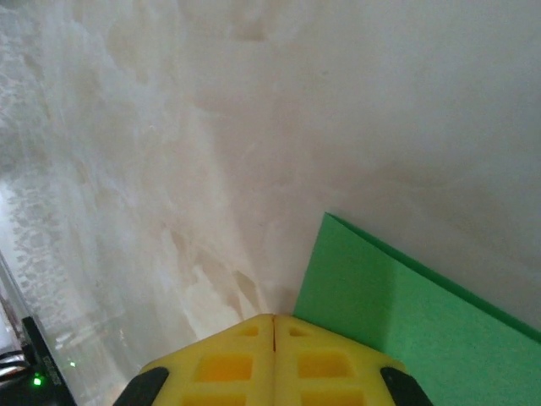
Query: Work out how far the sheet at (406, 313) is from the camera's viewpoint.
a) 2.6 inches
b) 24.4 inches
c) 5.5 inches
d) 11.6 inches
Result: a
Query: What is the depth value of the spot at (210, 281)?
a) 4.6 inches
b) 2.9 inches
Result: a
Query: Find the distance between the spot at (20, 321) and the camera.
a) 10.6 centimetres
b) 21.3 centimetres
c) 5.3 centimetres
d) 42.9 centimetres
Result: d
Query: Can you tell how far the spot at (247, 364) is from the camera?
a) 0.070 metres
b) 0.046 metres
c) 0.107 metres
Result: a
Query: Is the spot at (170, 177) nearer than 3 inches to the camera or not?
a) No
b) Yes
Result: a
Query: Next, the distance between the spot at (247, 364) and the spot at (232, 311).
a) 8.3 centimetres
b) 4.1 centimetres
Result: b
